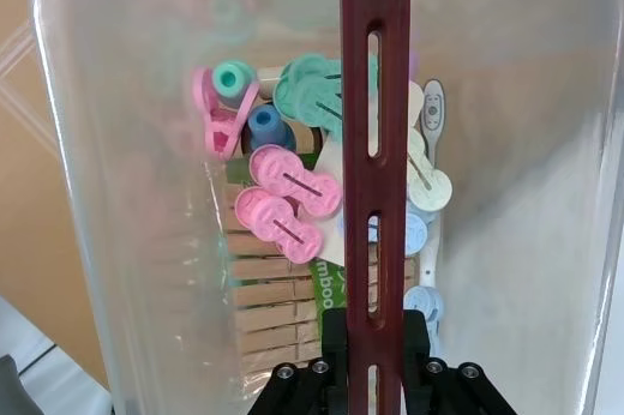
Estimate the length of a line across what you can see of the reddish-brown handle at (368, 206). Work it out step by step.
Physical size ≈ 1.9 cm
Endpoints: (346, 206), (405, 206)
Apparent size = 405 − 346 = 59 px
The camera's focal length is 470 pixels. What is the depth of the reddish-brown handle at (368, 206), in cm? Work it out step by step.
Distance = focal length × physical size ÷ apparent size = 470 × 1.9 ÷ 59 = 15.1 cm
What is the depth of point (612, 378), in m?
0.45
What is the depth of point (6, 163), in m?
0.41
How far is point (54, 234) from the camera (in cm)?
42.5
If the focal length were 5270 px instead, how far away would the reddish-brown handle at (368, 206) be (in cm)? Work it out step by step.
Distance = focal length × physical size ÷ apparent size = 5270 × 1.9 ÷ 59 = 169.7 cm
